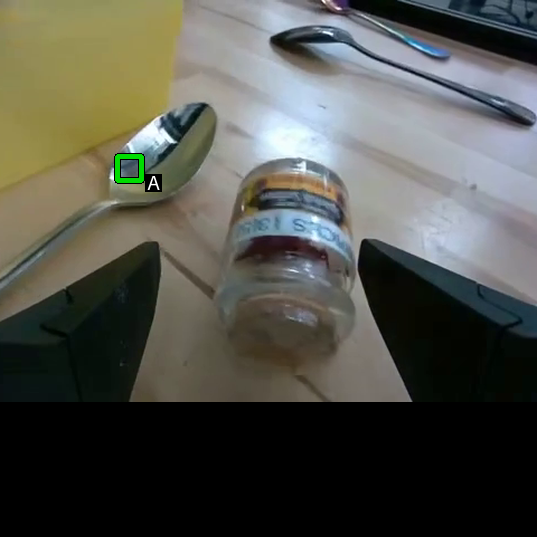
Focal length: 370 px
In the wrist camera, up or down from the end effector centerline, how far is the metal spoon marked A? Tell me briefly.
Roughly 0.5 in up.
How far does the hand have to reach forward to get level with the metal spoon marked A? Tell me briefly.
It's 2.2 in.
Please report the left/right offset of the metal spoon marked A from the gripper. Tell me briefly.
2.2 in left, more or less.
